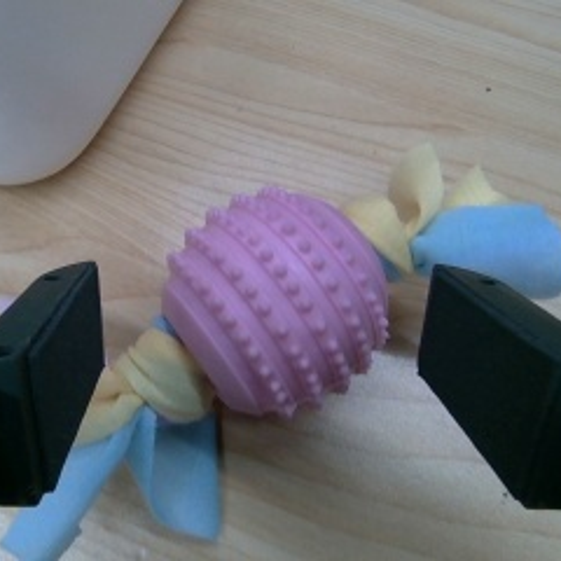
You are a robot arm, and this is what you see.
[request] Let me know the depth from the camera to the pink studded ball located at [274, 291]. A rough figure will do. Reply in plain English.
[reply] Looks like 110 mm.
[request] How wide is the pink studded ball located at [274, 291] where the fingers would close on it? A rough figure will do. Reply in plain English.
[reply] About 48 mm across.
